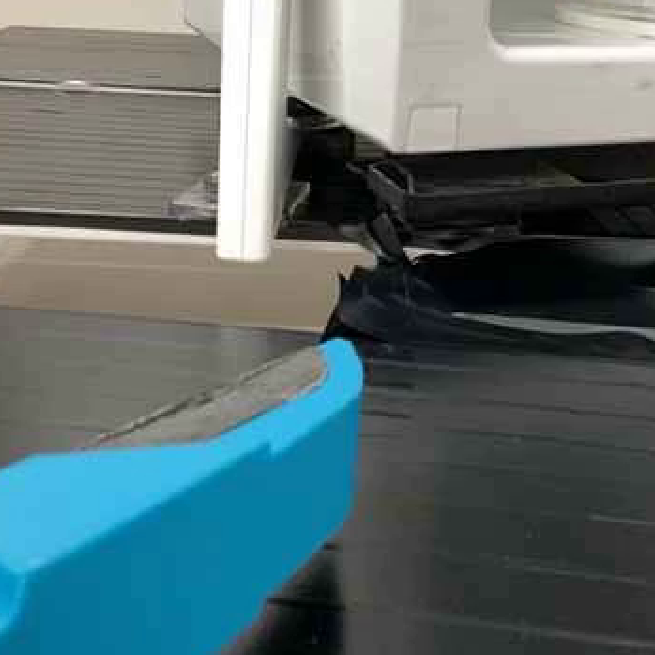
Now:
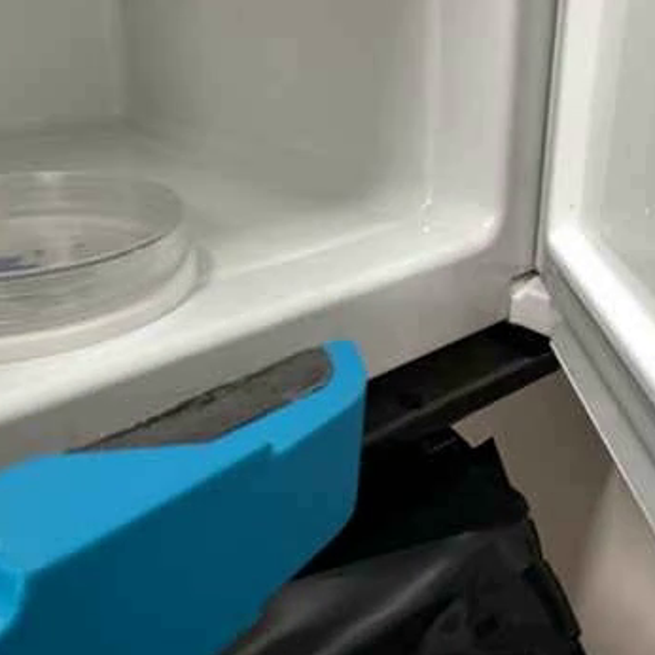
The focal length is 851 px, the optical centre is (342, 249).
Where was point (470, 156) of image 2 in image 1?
out of view
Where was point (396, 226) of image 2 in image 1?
out of view
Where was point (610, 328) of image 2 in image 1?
out of view
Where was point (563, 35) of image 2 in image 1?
out of view
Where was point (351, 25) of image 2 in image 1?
out of view
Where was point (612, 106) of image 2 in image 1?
out of view
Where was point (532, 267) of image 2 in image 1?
out of view
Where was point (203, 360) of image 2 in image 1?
out of view
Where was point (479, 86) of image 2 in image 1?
out of view
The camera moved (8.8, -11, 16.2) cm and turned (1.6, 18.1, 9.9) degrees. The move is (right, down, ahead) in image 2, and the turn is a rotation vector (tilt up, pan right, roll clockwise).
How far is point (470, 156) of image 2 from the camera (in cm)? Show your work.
In image 1: out of view, so can't triangulate
Depth ≈ 28.7 cm
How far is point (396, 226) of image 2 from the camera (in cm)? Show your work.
In image 1: out of view, so can't triangulate
Depth ≈ 29.5 cm
